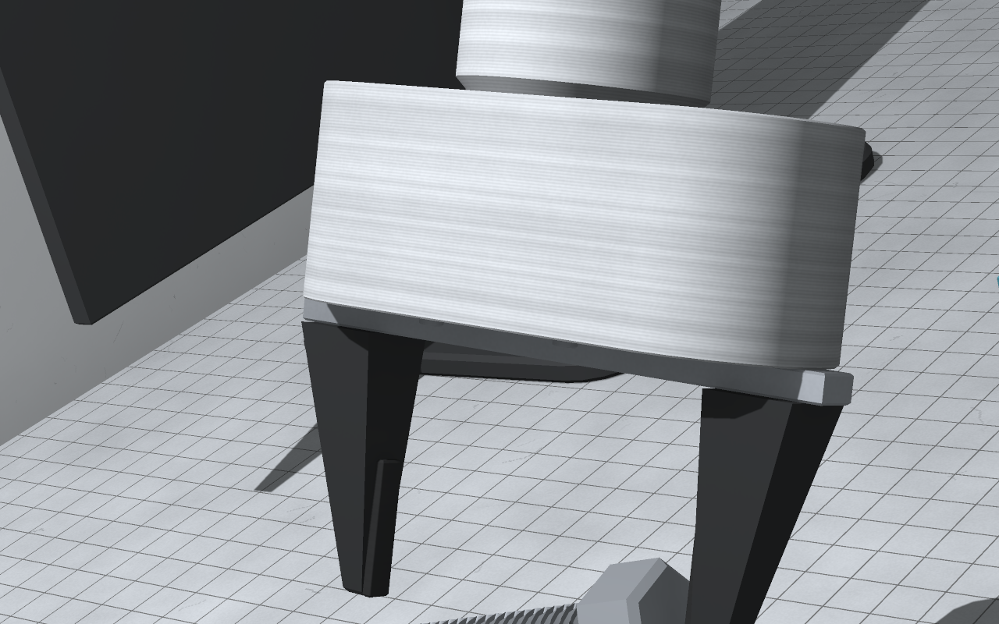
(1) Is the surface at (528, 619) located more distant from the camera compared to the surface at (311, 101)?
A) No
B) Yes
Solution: A
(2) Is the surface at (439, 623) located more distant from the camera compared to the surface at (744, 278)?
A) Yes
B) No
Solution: A
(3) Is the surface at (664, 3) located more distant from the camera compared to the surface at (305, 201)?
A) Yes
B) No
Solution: B
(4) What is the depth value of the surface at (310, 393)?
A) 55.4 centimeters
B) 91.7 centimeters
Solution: B
